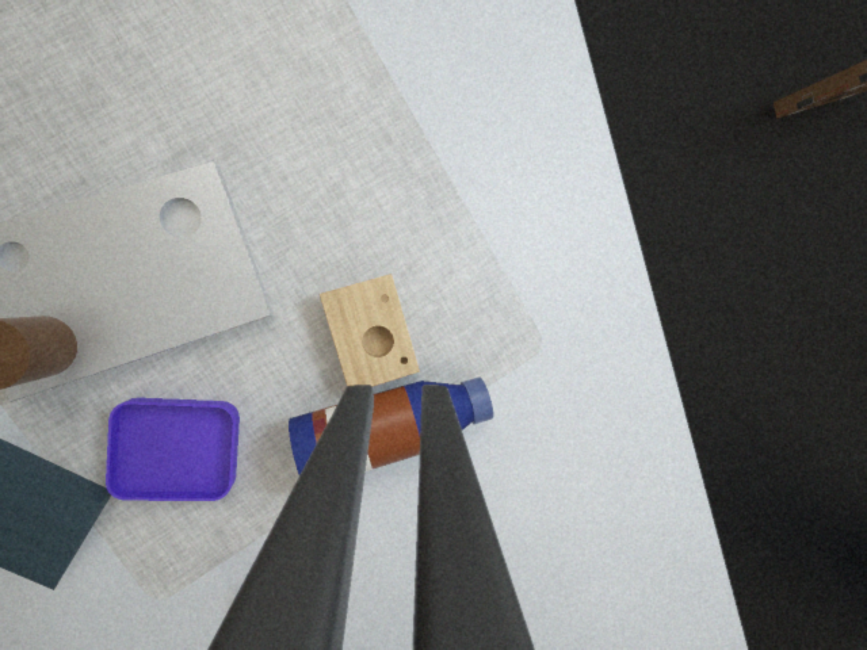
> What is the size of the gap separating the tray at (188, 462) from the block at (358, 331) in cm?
Around 7.5 centimeters.
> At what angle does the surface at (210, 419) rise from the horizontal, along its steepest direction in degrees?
Around 0 deg.
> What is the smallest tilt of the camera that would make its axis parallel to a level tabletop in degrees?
Around 80 deg.
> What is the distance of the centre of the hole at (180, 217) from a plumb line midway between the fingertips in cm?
Around 13.6 centimeters.
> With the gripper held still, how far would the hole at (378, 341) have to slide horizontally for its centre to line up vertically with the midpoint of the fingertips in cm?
Around 0.9 centimeters.
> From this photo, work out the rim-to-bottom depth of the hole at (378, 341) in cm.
Around 1.5 centimeters.
